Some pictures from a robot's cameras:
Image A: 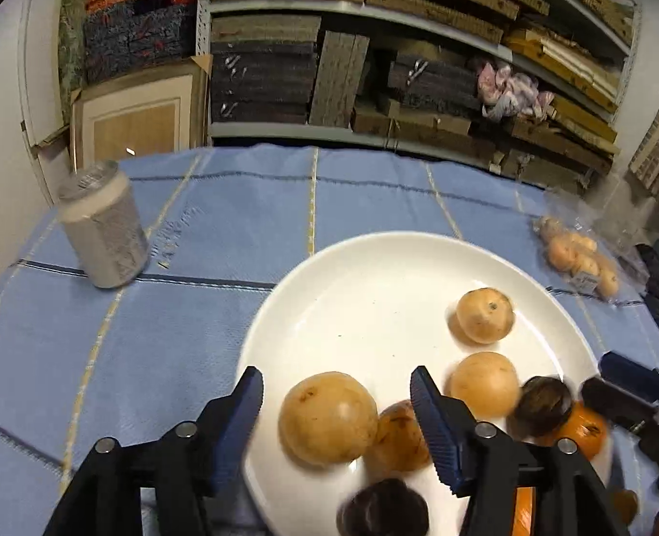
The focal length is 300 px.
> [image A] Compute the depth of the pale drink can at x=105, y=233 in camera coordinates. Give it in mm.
About 166 millimeters
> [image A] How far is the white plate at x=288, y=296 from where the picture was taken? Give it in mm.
About 173 millimeters
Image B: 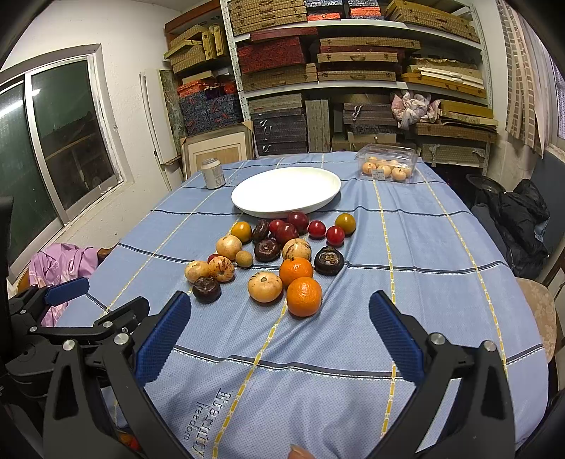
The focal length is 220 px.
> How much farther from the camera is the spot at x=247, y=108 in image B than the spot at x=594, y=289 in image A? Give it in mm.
1147 millimeters
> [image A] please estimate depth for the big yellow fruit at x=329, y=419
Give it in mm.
About 115 millimeters
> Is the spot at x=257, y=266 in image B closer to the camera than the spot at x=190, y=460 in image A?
No
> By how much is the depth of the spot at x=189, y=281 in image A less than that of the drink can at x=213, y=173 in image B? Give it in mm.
419 millimeters
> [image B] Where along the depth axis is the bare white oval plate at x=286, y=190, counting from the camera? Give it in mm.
About 557 millimeters
